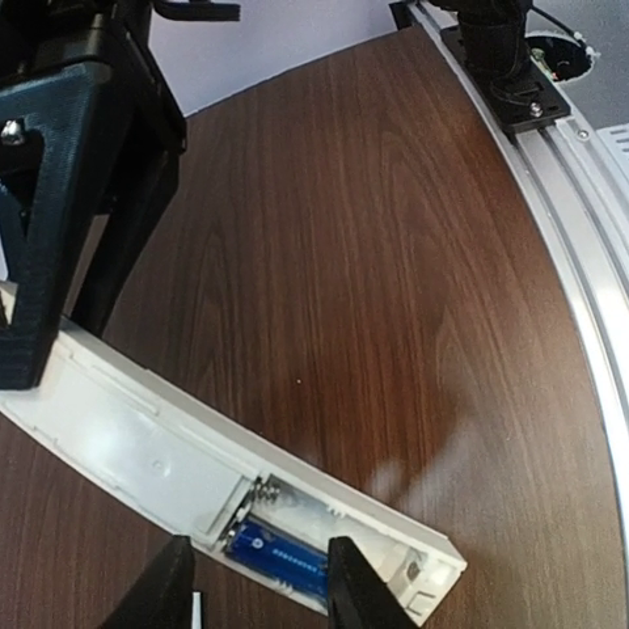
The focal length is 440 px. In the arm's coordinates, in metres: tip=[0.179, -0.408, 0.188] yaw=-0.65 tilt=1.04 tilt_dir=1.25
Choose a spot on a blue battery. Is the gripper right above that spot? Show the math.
Blue battery: pixel (262, 549)
Where the gripper would land: (263, 556)
Gap right in the image ≈ -0.001 m
Gap up in the image ≈ 0.002 m
Image right, in the arm's axes = (cos(yaw), sin(yaw)) = (cos(-0.65), sin(-0.65)) = (0.796, -0.605)
Image up, in the arm's axes = (-sin(yaw), cos(yaw)) = (0.605, 0.796)
Move = gap right × image right + gap up × image up = -0.001 × (0.796, -0.605) + 0.002 × (0.605, 0.796) = (0.000, 0.002) m
Goal = tip + move = (0.179, -0.408) + (0.000, 0.002) = (0.179, -0.406) m
Distance to move = √(0.000² + 0.002²) = 0.002 m
Lined up (within 0.02 m)? 0.002 < 0.02, so yes
